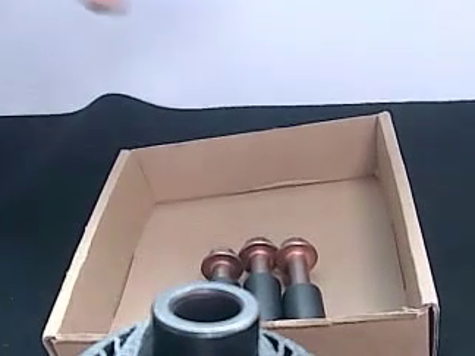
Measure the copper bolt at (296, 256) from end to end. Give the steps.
Real size ≈ 2.1 cm
Endpoints: (288, 279), (304, 239)
Size in the image = sqrt((304 - 288)^2 + (279 - 239)^2) = 43 px
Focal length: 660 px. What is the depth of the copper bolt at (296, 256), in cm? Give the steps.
Depth = focal length * real size / size in the image = 660 * 2.1 / 43 = 32.2 cm
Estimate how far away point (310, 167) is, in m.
0.378
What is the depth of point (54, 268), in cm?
38.1
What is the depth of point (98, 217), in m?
0.327
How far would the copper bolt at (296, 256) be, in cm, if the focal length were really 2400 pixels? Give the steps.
Depth = focal length * real size / size in the image = 2400 * 2.1 / 43 = 117.2 cm
